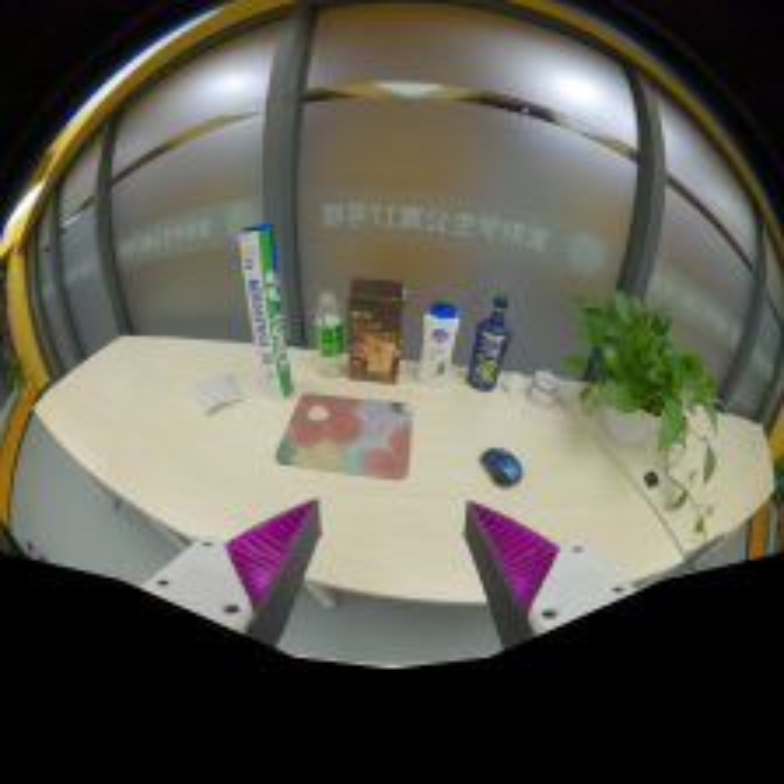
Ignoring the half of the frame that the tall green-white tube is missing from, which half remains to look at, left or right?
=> left
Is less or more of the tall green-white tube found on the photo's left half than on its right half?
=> more
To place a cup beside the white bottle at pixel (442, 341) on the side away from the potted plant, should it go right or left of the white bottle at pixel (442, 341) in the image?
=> left
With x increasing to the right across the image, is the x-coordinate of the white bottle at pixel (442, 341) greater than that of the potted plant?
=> no
